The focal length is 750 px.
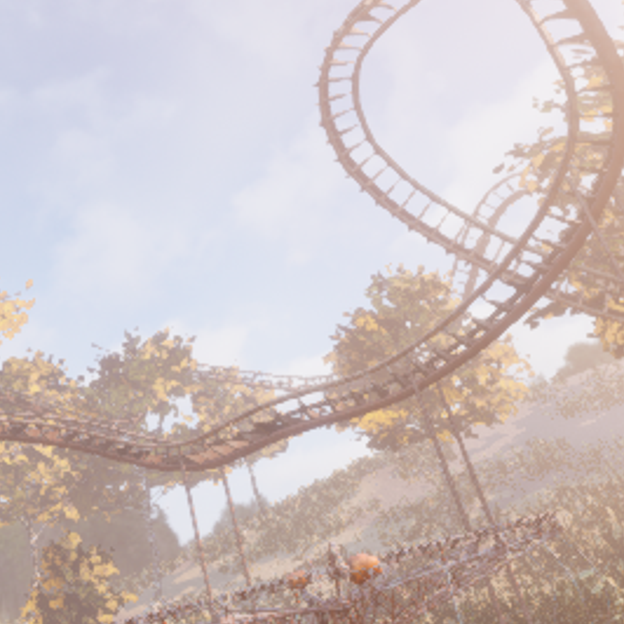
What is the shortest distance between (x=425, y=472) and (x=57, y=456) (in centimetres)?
3217

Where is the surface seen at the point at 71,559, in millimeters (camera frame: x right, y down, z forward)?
(-14421, 14046, 45149)

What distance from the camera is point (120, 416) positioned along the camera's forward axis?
202ft

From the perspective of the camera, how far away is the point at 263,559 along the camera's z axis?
214ft

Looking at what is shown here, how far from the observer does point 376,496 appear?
6992cm

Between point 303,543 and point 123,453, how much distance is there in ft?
108

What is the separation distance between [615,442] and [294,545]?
82.6 ft

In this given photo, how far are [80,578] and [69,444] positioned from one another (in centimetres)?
1310

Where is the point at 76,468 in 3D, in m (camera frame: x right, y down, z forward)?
(-19.00, 11.90, 59.74)

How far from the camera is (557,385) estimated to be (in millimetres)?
87085

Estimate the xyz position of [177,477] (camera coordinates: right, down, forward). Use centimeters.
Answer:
(-1114, 1241, 6087)

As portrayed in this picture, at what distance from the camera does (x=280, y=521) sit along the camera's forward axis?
244 feet

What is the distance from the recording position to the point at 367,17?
1210 inches

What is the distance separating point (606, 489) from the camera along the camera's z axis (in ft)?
158

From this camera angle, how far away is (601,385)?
3084 inches

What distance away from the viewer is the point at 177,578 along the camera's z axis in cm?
7002
